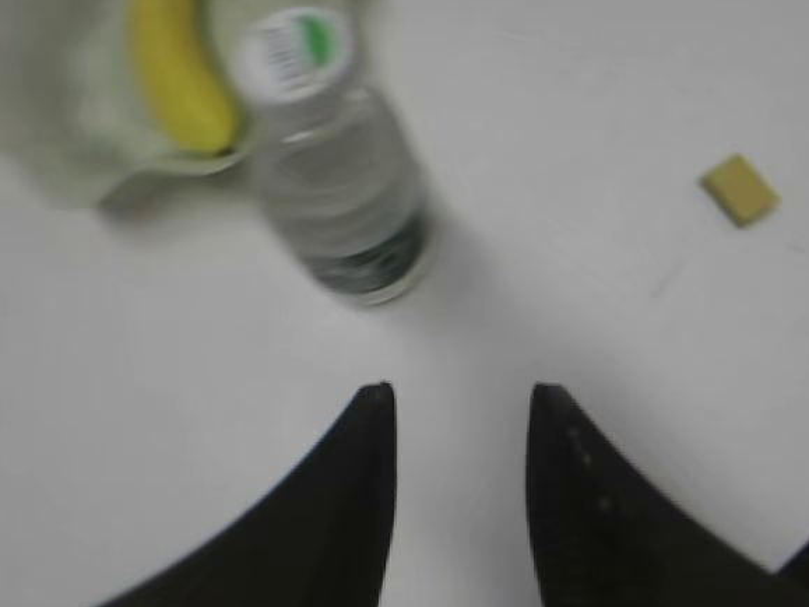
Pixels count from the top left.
Operator: The yellow eraser seen at <734, 183> less wide than 40 mm? (yes/no)
Robot: Yes
Operator: Please compute the straight-line distance between the banana seen at <193, 106> and the yellow eraser seen at <734, 183>. Answer in millimeters.
Robot: Estimated: 262 mm.
Operator: From the camera's point of view, which is nearer: the banana seen at <193, 106> or the bottle seen at <358, 232>?
Robot: The bottle is closer to the camera.
